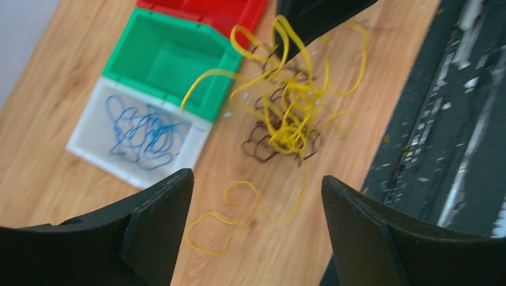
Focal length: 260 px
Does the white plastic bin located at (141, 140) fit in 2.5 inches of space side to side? Nope.
